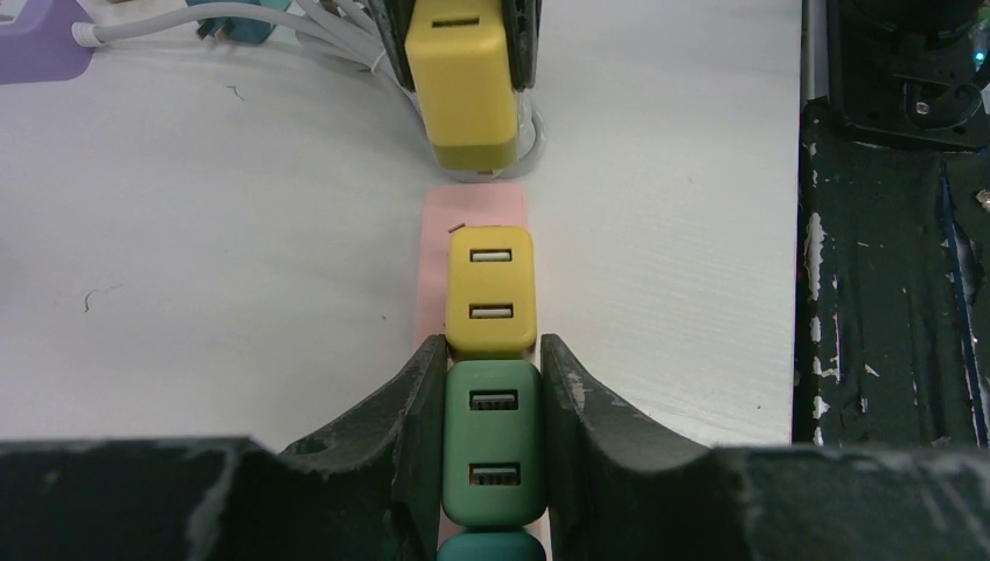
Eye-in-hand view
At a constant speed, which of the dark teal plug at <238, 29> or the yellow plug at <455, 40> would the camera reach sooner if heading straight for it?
the yellow plug

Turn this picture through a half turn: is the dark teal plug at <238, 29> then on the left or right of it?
right

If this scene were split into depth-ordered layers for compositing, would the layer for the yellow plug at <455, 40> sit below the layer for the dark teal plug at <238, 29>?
no

